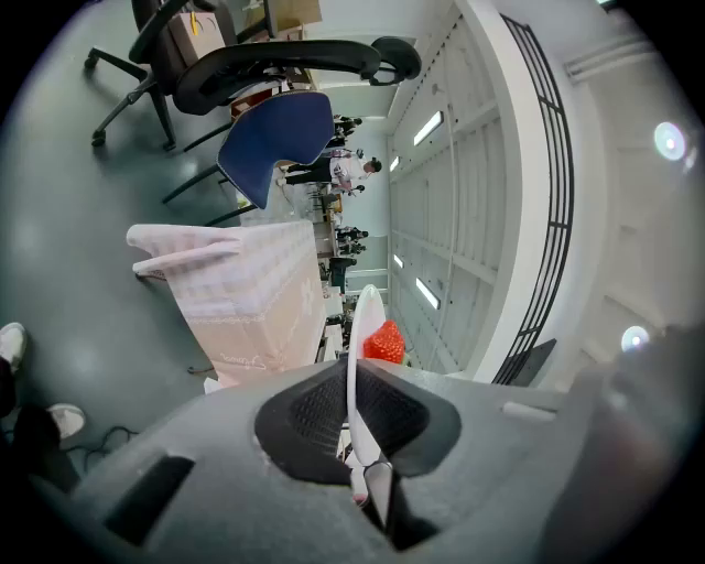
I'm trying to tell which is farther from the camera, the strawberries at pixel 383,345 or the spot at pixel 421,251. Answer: The spot at pixel 421,251 is further.
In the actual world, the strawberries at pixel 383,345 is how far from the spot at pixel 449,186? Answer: roughly 3.34 m
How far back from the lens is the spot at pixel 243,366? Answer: Estimated at 0.43 m.
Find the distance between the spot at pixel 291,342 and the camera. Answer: Somewhere near 0.52 m.
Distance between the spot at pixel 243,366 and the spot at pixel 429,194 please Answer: Roughly 4.06 m.
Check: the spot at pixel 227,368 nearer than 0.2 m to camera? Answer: No
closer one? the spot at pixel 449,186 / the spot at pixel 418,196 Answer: Closer: the spot at pixel 449,186
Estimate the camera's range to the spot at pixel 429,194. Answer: It's about 3.23 m away.
